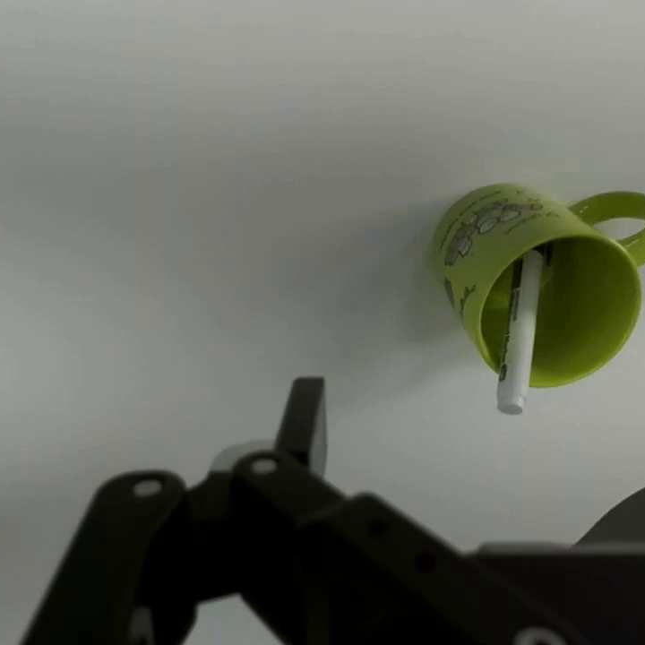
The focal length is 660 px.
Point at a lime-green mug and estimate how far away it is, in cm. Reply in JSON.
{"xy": [504, 220], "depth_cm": 33.0}
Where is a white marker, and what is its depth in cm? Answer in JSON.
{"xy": [532, 285], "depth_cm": 34.0}
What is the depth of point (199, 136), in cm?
34.4
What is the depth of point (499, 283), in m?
0.393
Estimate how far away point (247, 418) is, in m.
0.427
